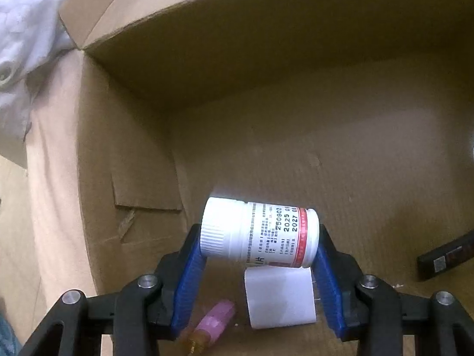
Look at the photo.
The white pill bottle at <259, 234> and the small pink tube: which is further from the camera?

the small pink tube

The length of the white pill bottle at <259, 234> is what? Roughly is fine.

0.05 meters

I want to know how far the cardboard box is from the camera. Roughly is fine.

0.16 meters

